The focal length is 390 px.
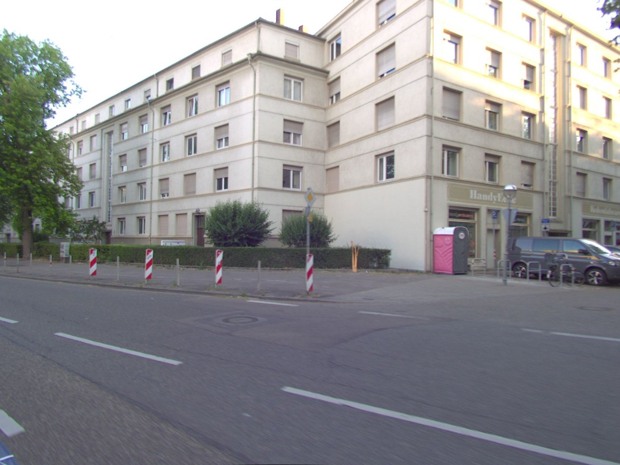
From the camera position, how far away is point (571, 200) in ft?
90.3

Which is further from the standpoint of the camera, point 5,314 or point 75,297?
point 75,297

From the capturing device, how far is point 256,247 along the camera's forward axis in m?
18.6

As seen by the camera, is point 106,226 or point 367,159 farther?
point 106,226

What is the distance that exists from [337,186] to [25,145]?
22377 millimetres

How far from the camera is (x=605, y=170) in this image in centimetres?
3038

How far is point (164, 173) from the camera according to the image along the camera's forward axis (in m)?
31.5

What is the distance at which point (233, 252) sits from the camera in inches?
733

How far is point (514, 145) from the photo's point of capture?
79.3 feet

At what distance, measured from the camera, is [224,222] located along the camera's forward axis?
20.4 meters

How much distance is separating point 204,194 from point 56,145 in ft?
37.8

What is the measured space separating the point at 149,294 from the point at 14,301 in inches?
128

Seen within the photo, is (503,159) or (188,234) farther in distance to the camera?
(188,234)

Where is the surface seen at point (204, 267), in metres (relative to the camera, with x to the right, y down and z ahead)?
(-5.35, 1.70, 19.24)

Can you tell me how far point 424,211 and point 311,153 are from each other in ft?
33.1

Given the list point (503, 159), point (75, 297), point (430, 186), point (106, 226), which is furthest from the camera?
point (106, 226)

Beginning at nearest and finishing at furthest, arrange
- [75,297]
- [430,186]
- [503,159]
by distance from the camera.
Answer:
1. [75,297]
2. [430,186]
3. [503,159]

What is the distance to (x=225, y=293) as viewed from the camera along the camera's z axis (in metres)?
10.7

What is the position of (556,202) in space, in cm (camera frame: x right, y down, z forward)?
(1650, -197, 2733)

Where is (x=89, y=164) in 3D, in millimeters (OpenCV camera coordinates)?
(-24165, -7243, 40660)

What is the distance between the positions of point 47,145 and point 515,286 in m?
31.0

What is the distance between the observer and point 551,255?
1531 centimetres

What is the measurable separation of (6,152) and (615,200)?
44621mm
